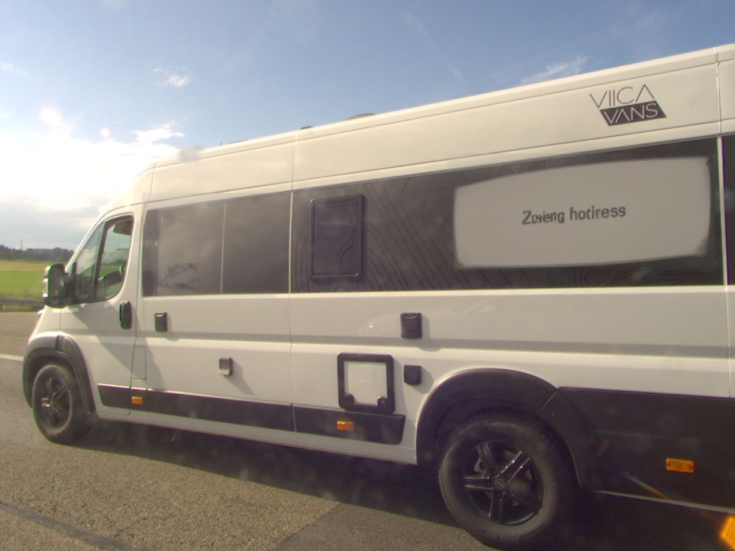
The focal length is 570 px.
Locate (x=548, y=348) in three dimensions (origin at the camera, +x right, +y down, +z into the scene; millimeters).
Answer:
(922, 358, 3015)

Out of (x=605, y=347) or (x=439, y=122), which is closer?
(x=605, y=347)

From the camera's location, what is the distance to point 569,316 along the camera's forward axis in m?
2.97

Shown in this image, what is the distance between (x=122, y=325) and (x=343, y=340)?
214cm

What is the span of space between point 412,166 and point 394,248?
0.48 metres

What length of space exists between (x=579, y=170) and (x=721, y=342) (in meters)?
0.99

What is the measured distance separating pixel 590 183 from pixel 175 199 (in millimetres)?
2962

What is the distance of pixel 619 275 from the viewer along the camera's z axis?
2877mm

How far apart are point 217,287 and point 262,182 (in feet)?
2.60

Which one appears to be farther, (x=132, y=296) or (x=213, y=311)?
(x=132, y=296)

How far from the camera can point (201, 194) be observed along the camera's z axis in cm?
422

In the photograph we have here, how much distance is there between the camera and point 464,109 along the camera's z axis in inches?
133

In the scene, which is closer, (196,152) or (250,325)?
(250,325)

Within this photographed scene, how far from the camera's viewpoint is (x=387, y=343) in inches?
135

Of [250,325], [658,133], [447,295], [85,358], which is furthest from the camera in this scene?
[85,358]

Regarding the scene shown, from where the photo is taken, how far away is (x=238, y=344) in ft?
13.1

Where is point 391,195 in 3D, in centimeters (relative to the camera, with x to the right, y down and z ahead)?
(14, -47, 347)

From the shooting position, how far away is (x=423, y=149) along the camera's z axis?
3.41 m

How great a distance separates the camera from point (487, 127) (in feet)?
10.7

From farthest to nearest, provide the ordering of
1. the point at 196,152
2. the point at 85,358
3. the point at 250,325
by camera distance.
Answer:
1. the point at 85,358
2. the point at 196,152
3. the point at 250,325

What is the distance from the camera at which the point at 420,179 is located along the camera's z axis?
346cm

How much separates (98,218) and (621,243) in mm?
4116

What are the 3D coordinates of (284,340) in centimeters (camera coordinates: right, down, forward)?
(-57, 42, 381)
